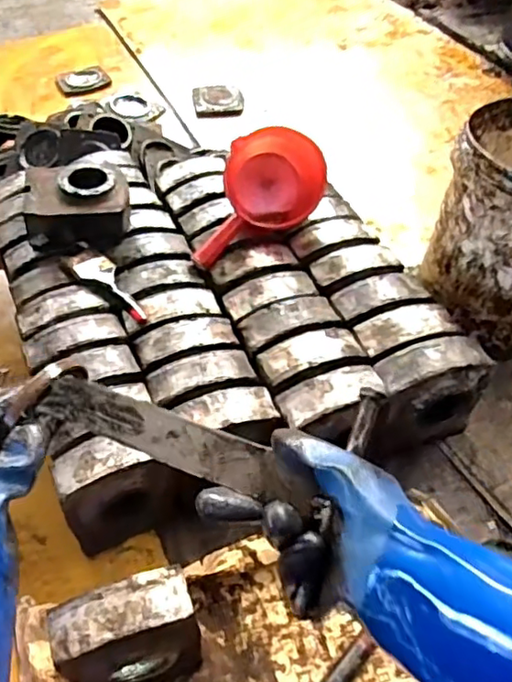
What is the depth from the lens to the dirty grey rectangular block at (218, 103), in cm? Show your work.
Edges: (192, 103), (244, 99)
Actual size across the view ≈ 14.1 cm
Size in the image = √((244 − 192)² + (103 − 99)²) = 52 px
Focal length ≈ 590 px
Distance = focal length × actual size / size in the image = 590 × 14.1 / 52 = 160.0 cm
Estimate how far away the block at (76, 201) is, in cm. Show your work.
Edges: (23, 207), (130, 207)
Actual size across the view ≈ 18.8 cm
Size in the image = 130 − 23 = 107 px
Distance = focal length × actual size / size in the image = 590 × 18.8 / 107 = 103.7 cm
